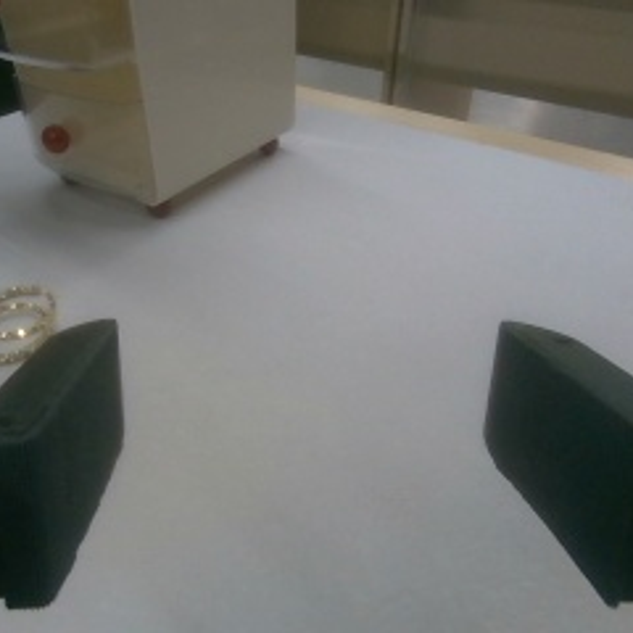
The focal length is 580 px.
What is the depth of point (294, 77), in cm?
43.0
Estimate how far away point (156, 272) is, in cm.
33.2
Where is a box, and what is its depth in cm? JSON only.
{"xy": [156, 90], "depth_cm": 32.9}
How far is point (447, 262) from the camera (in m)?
0.328
